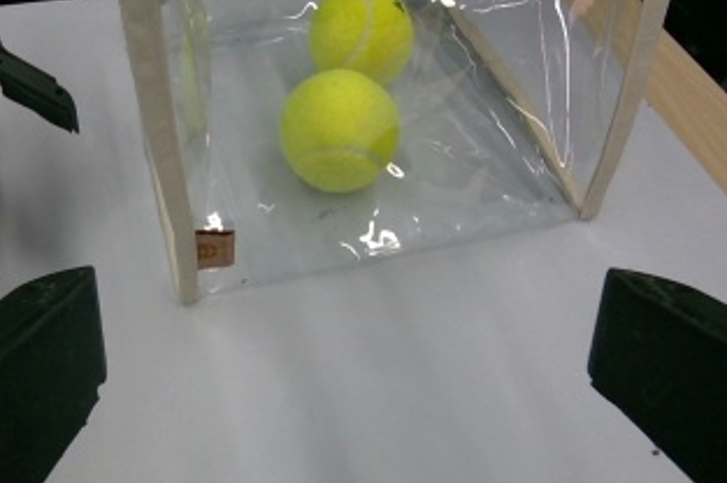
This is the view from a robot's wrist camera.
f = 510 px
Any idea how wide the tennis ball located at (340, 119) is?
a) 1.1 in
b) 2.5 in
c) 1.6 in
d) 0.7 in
b)

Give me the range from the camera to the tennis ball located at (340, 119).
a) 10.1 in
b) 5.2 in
a)

